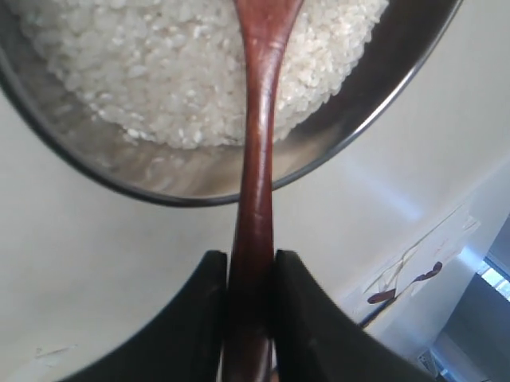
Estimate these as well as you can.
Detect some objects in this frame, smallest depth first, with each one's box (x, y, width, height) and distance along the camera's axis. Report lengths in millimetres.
1. white rice: [5, 0, 383, 148]; 113 mm
2. dark metal bowl: [0, 0, 461, 207]; 141 mm

